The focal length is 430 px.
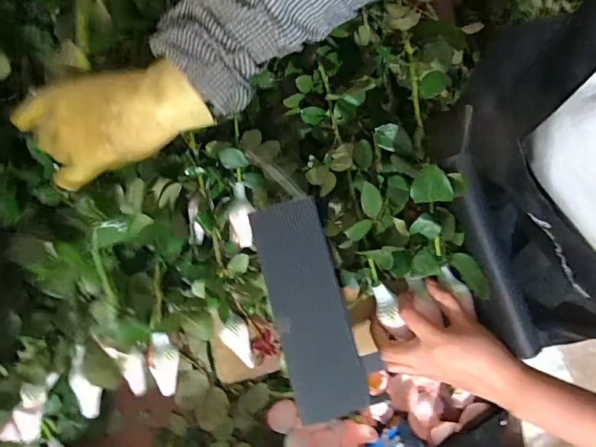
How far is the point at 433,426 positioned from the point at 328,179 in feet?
1.175

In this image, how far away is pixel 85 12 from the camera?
39.4 centimetres

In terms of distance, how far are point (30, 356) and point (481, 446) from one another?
56.6 centimetres

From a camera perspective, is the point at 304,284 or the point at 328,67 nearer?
the point at 304,284

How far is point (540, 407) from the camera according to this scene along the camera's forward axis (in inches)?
16.83

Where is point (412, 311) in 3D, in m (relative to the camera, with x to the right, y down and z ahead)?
(0.123, 0.093, 0.475)

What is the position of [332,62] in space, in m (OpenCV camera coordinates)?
(0.044, -0.212, 0.541)

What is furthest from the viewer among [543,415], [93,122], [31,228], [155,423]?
[155,423]

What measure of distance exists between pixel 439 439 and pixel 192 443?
1.087ft

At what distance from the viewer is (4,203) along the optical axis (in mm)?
459

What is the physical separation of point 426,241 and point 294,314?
0.590 feet

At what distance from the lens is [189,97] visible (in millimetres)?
394

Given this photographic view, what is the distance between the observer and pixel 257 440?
23.73 inches

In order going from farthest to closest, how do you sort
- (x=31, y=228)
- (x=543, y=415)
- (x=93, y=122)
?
1. (x=31, y=228)
2. (x=543, y=415)
3. (x=93, y=122)

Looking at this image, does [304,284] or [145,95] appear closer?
[145,95]

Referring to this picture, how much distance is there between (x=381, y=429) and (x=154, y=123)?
464mm

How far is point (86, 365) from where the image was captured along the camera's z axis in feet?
1.733

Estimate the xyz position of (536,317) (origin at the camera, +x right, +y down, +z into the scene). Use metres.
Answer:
(0.275, 0.105, 0.508)

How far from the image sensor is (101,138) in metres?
0.386

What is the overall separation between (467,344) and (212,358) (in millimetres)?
335

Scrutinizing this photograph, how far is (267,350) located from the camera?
0.590 meters

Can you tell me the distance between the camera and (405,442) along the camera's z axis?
584 mm

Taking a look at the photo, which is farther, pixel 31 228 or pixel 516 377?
pixel 31 228
